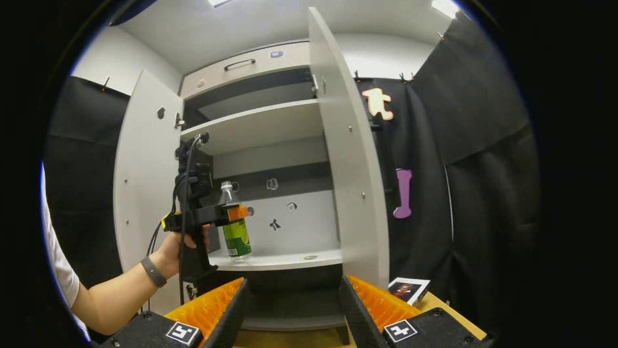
<question>What's the z-distance of the point at (x=233, y=96) from the camera, in mm? A rough figure will do. Leave out the unit.</question>
<answer>677</answer>
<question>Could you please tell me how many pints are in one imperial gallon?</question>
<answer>Eight pints</answer>
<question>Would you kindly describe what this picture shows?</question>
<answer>A fisheye view shows an open white cabinet against black curtains, with a person's hand using a black gripper device to hold a bottle at a shelf, and two orange-padded gripper fingers in the foreground.</answer>
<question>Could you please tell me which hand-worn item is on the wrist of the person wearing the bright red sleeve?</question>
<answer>The visible sleeve is actually white rather than red, and there is a dark band on the wrist.</answer>
<question>Camera distance of the small picture card located at (x=408, y=289), in mm? A rough figure will do. Leave out the unit.</question>
<answer>449</answer>
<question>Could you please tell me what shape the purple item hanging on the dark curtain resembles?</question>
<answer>It is a long, narrow shape with wider ends, a bit like a bone.</answer>
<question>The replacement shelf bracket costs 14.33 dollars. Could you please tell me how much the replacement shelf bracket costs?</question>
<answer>The replacement shelf bracket costs 14.33 dollars.</answer>
